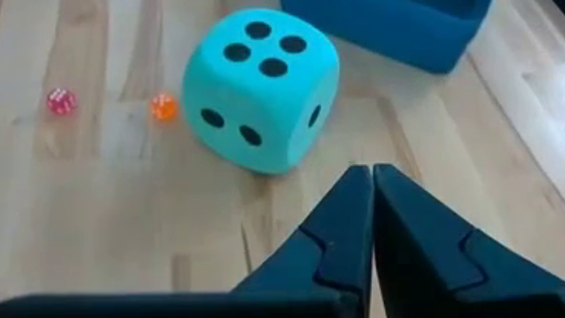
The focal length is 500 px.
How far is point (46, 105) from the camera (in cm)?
35.9
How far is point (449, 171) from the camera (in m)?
0.368
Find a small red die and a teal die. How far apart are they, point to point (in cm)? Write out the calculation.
Small red die: pixel (62, 100), depth ≈ 35.4 cm
Teal die: pixel (263, 66), depth ≈ 30.2 cm
Gap in the image plane ≈ 15.2 cm
Depth gap = 35.4 - 30.2 = 5.2 cm
Total distance = √(gap in the image plane² + depth gap²) = √(15.2² + 5.2²) = 16.1 cm
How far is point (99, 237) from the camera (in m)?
0.299
